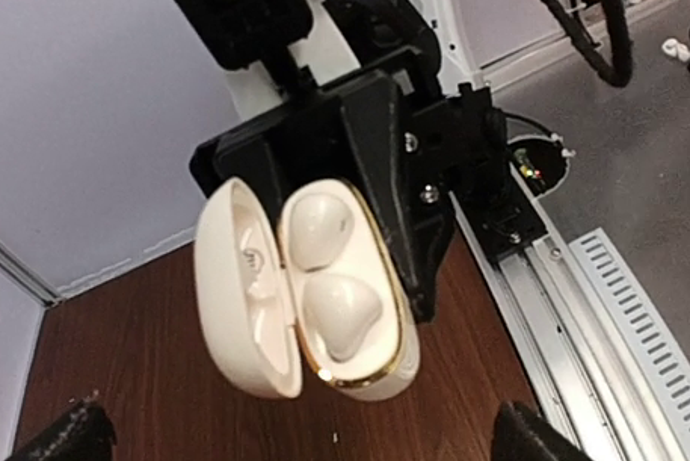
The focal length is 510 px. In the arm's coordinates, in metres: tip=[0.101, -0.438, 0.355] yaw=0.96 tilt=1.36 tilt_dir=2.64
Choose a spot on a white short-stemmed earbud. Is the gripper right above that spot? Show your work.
White short-stemmed earbud: at (340, 306)
Going straight down, the gripper lands at: (301, 434)
Error right in the image ≈ 0.016 m
Error up in the image ≈ 0.019 m
Image right, in the arm's axes = (cos(yaw), sin(yaw)) = (cos(0.96), sin(0.96)) = (0.574, 0.819)
Image up, in the arm's axes = (-sin(yaw), cos(yaw)) = (-0.819, 0.574)
Move = error right * image right + error up * image up = 0.016 * (0.574, 0.819) + 0.019 * (-0.819, 0.574) = (-0.006, 0.024) m
New position = tip + move = (0.101, -0.438) + (-0.006, 0.024) = (0.095, -0.414) m
Length of the move = sqrt((-0.006)^2 + 0.024^2) = 0.025 m
Lined up (within 0.02 m)? 0.025 >= 0.02, so no
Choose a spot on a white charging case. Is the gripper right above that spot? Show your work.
White charging case: at (249, 287)
Going straight down, the gripper lands at: (301, 434)
Error right in the image ≈ 0.001 m
Error up in the image ≈ 0.024 m
Image right, in the arm's axes = (cos(yaw), sin(yaw)) = (cos(0.96), sin(0.96)) = (0.574, 0.819)
Image up, in the arm's axes = (-sin(yaw), cos(yaw)) = (-0.819, 0.574)
Move = error right * image right + error up * image up = 0.001 * (0.574, 0.819) + 0.024 * (-0.819, 0.574) = (-0.019, 0.015) m
New position = tip + move = (0.101, -0.438) + (-0.019, 0.015) = (0.082, -0.423) m
Length of the move = sqrt((-0.019)^2 + 0.015^2) = 0.024 m
Lined up (within 0.02 m)? 0.024 >= 0.02, so no
